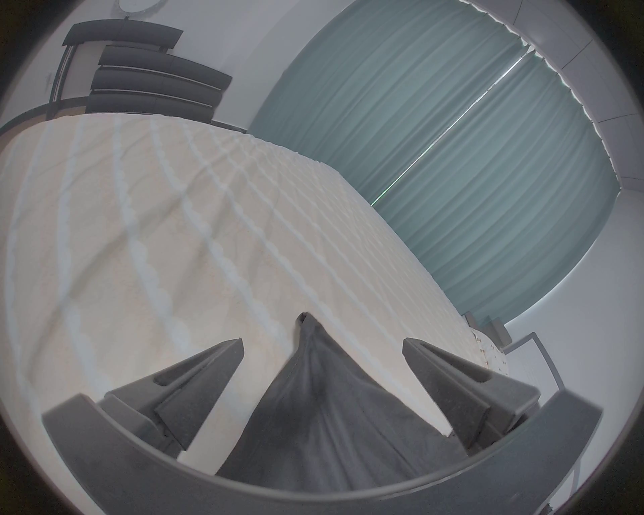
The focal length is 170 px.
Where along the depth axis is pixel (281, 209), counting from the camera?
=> Approx. 32.5 cm.
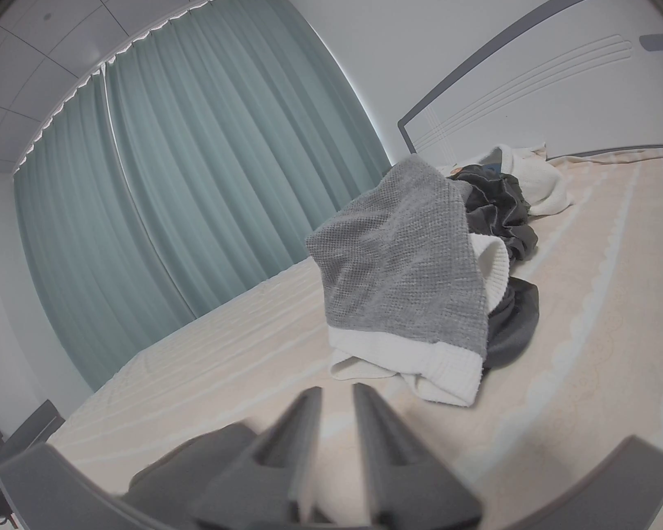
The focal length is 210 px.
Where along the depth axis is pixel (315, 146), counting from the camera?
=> Approx. 135.1 cm.
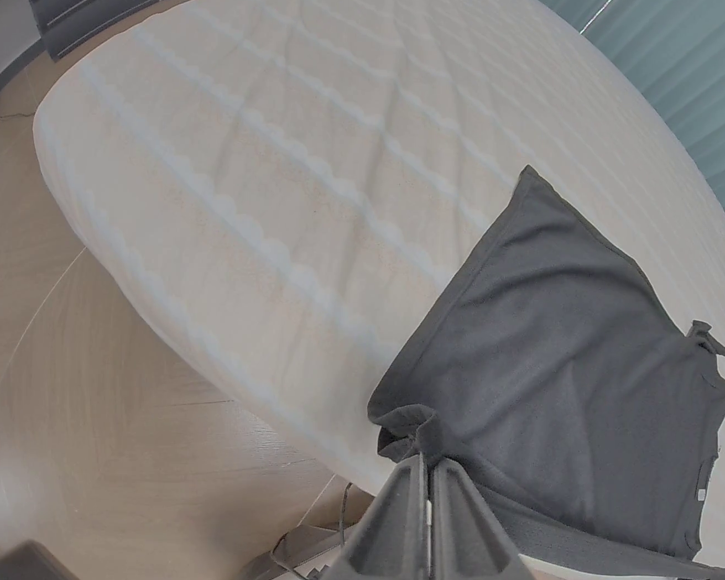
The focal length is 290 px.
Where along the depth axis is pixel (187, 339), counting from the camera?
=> Approx. 19.6 cm.
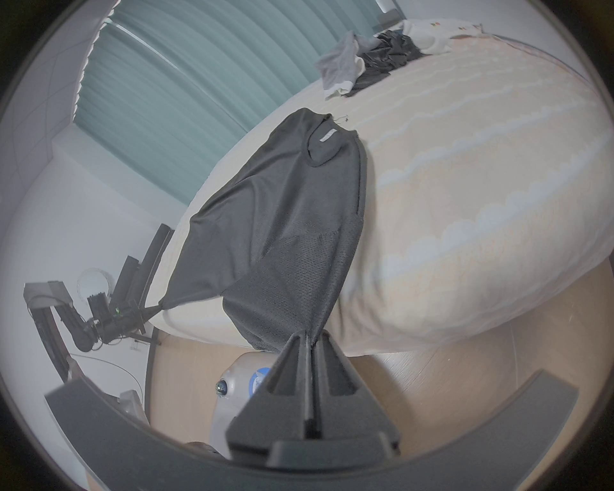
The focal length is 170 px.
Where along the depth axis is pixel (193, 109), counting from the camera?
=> Approx. 113.0 cm.
